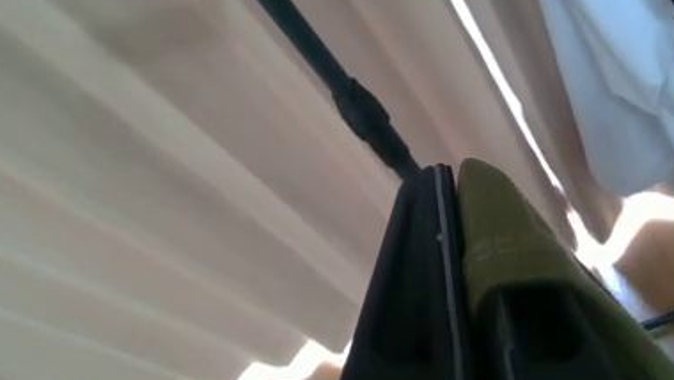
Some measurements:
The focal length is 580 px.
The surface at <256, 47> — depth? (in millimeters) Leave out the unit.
666
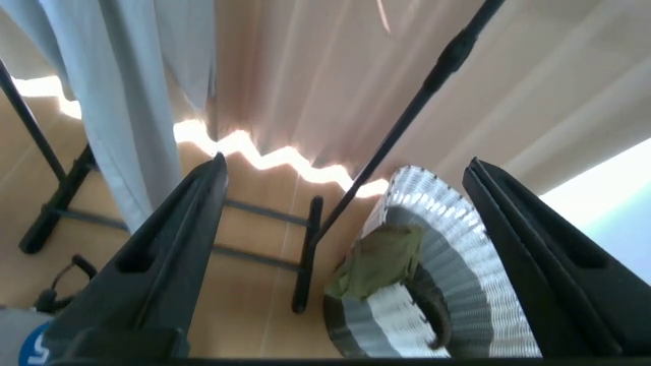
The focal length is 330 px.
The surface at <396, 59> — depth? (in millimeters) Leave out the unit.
743
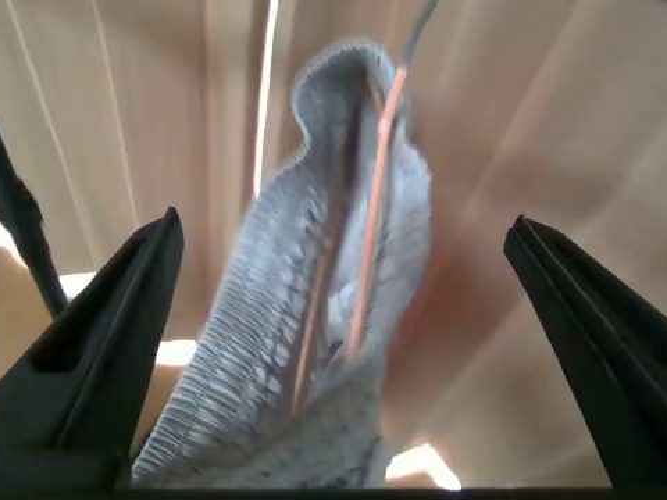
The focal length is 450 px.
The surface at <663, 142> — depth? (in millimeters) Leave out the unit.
357
